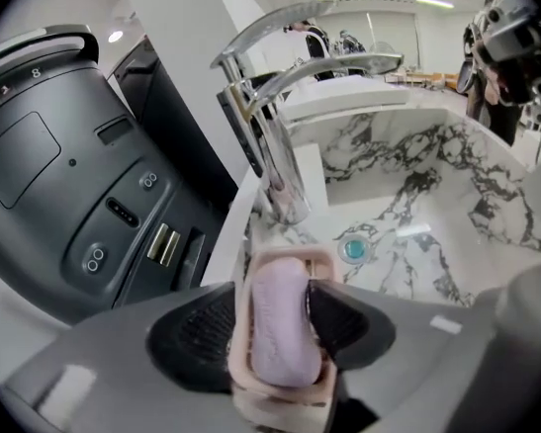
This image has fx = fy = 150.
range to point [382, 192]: 0.294 m
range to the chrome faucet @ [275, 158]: 0.126 m
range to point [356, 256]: 0.245 m
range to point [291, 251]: 0.144 m
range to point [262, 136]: 0.112 m
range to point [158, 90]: 0.303 m
